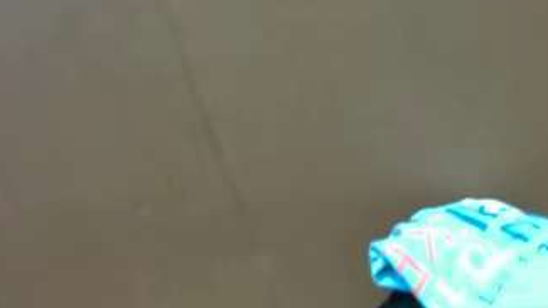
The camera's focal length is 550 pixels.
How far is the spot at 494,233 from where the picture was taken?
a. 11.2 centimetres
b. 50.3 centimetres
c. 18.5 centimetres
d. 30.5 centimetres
b.
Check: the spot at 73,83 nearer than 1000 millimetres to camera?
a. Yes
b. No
a.
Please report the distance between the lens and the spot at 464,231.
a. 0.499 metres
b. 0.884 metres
a.
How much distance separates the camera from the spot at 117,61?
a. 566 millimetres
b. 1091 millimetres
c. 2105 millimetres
a.
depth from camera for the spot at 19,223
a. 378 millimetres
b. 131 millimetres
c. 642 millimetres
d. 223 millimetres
c.
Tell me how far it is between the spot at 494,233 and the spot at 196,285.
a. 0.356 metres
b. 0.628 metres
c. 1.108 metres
a.
